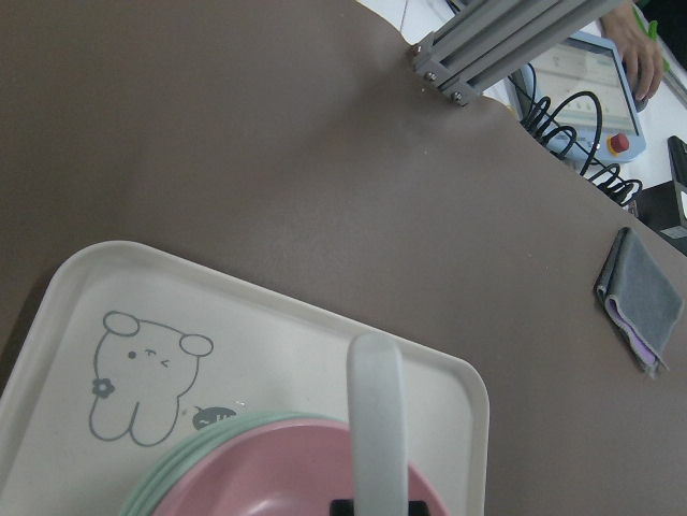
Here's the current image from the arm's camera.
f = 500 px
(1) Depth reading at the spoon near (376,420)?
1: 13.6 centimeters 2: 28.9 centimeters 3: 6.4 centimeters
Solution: 1
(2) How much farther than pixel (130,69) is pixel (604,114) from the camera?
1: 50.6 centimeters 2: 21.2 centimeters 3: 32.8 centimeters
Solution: 1
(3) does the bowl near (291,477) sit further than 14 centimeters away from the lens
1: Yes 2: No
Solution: 1
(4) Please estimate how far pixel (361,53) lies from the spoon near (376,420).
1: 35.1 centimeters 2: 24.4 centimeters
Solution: 1
